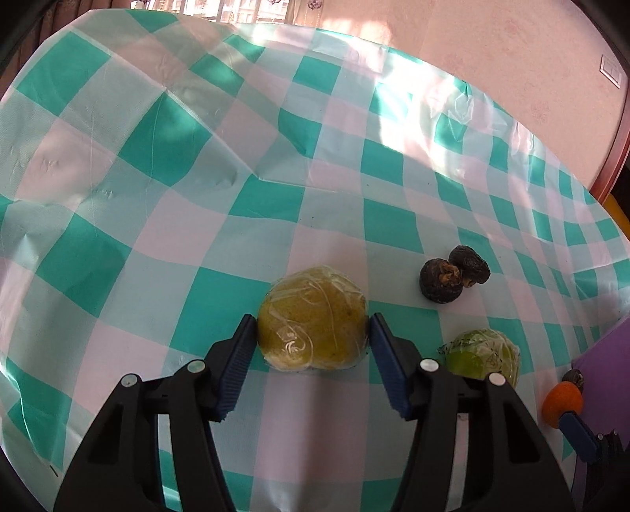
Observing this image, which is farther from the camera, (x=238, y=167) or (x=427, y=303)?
(x=238, y=167)

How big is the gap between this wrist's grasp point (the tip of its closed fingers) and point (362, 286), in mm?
50

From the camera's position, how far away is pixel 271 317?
0.356 feet

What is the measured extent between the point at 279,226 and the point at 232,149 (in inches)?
3.16

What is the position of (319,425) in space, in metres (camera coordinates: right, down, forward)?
(0.003, 0.082, 0.100)

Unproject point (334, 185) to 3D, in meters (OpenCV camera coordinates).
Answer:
(0.020, -0.075, 0.238)

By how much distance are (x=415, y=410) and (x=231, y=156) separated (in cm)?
21.2

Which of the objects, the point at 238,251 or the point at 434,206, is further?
the point at 434,206

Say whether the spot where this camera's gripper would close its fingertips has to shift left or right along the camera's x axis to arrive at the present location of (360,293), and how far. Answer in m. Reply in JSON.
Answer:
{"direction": "right", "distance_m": 0.023}

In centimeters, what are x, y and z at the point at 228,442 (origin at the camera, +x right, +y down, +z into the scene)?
(-4.0, 8.7, 8.6)

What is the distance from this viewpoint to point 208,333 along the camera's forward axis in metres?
0.121

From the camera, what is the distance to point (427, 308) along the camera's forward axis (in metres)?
0.161

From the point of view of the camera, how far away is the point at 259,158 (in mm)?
213

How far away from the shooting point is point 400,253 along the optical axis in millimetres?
193

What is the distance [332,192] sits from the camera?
23.0 centimetres

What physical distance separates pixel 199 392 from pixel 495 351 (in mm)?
146

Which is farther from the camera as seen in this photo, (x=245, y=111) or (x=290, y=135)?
(x=290, y=135)

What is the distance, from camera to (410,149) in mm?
301

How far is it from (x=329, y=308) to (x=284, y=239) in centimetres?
8.5

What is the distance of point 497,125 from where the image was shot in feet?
0.923

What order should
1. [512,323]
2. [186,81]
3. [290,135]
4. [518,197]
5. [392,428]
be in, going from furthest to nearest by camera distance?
1. [518,197]
2. [290,135]
3. [512,323]
4. [186,81]
5. [392,428]

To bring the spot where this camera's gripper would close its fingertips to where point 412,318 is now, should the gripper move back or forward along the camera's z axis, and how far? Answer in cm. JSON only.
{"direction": "forward", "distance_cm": 2.3}

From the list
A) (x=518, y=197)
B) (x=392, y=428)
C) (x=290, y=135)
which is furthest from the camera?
(x=518, y=197)

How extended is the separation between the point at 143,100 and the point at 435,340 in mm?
258

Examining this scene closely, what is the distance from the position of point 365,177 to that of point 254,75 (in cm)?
18.6

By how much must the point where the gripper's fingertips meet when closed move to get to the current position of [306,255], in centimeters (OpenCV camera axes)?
(-0.5, -3.7, 4.0)

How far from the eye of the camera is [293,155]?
0.245 metres
